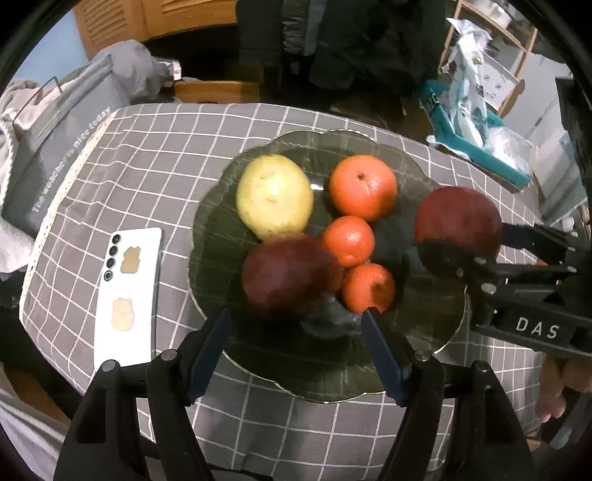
| pixel (168, 101) distance to camera | 555 millimeters |
| depth to pixel (355, 72) | 374 millimeters |
| depth reading for pixel (396, 169) | 212 millimeters |
| pixel (454, 170) depth beyond pixel (297, 318) | 87 millimeters |
| pixel (383, 222) behind pixel (252, 377) (depth) | 66 millimeters |
| 3D dist pixel (297, 318) to pixel (454, 170) | 288 millimeters |
